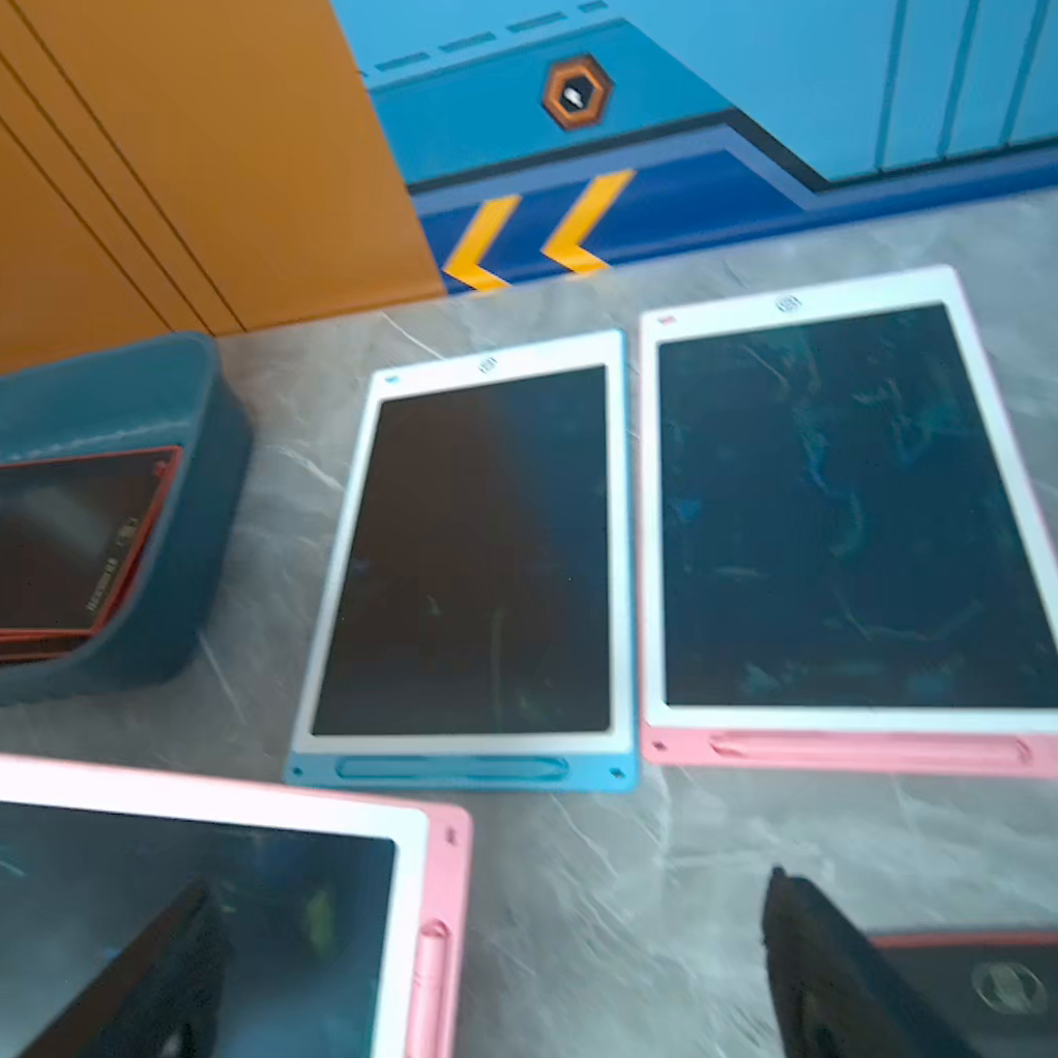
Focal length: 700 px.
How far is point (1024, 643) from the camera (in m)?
0.308
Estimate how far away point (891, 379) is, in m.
0.398
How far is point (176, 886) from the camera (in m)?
0.192
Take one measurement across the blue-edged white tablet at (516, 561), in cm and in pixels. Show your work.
Physical size ≈ 19.0 cm
Opposite edges: (330, 561), (629, 561)
Size in the image = 629 − 330 = 299 px
